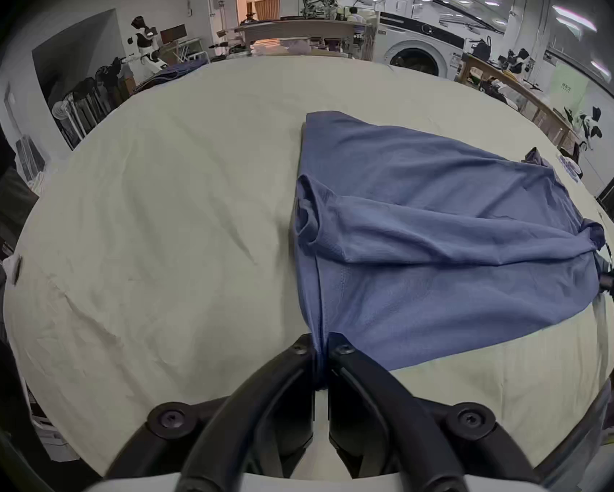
1. From where the camera stands, is the surface at 252,205 or the surface at 317,125 closer?
The surface at 252,205
2. Taking depth into account, what's the distance between the surface at 157,282 and the surface at 252,205?
About 10.8 centimeters
3. Which is the far one, the surface at 226,171 or the surface at 291,249?
The surface at 226,171
4. What's the depth of the surface at 157,282 in this frame?
About 14.2 centimeters
5. Tell me how far into the scene the surface at 199,327 sits, measured from the camera.
About 12.9 centimeters
6. Depth estimate for the surface at 336,66, please.
About 46.3 centimeters
